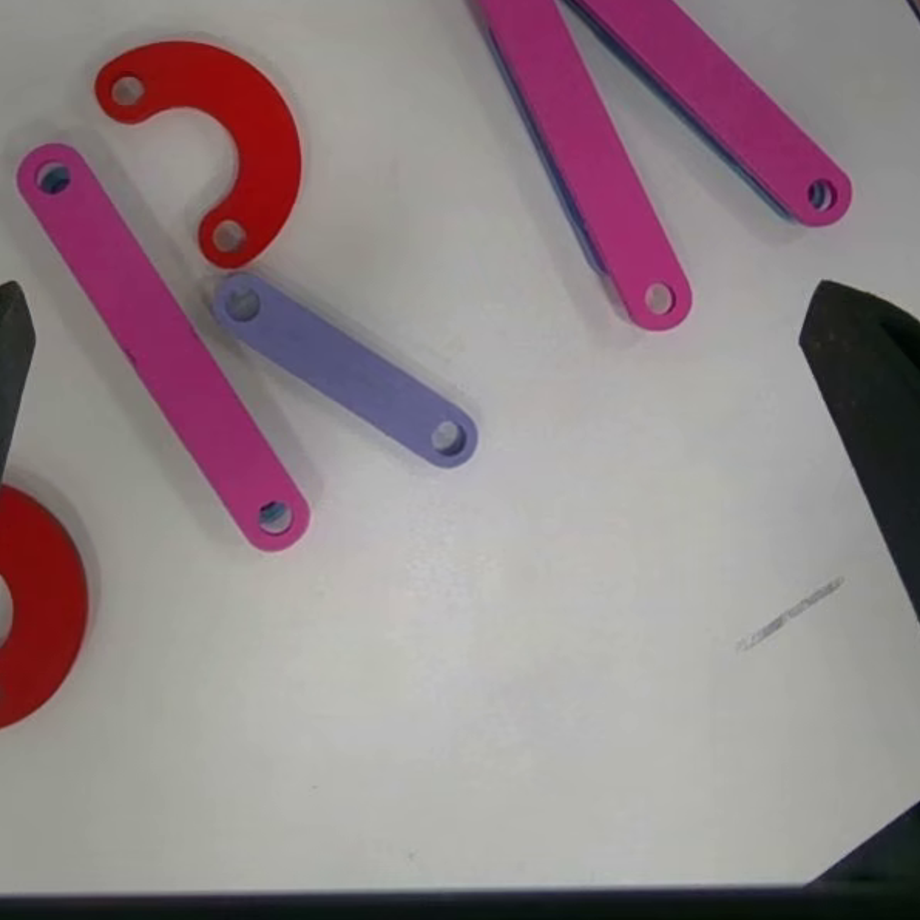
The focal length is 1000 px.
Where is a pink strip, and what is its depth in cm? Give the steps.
Pixel: (59, 189)
Edges: (34, 150), (291, 544)
Apparent size = √((291 − 34)² + (544 − 150)²) = 470 px
Real size ≈ 13.1 cm
Depth = focal length × real size / apparent size = 1000 × 13.1 / 470 = 27.9 cm
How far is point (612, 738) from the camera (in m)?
0.299
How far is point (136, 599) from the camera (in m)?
0.287
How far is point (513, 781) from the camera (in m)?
0.296
